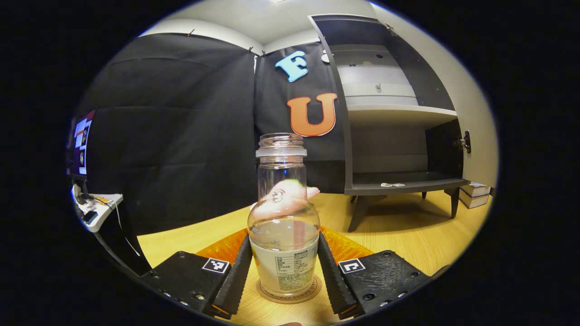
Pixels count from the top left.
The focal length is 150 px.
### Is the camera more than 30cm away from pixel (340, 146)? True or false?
true

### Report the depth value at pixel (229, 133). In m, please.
about 0.777m

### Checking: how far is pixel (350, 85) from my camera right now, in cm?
about 48.1cm

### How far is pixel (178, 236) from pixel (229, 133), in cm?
about 67.6cm

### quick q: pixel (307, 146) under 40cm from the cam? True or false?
false

